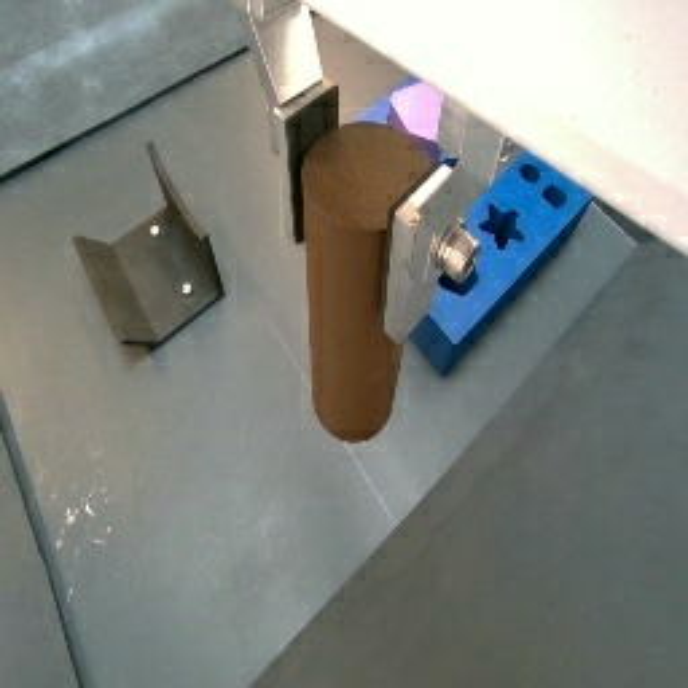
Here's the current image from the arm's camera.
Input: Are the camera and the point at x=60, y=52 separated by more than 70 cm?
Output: Nope.
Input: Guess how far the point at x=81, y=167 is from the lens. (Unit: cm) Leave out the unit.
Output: 51.7
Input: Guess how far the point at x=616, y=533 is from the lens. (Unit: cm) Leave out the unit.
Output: 25.1
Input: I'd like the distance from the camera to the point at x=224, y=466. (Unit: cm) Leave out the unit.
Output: 38.3
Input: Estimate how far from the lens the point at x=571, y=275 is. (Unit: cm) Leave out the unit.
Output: 46.7
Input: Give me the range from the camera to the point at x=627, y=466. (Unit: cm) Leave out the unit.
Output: 28.1
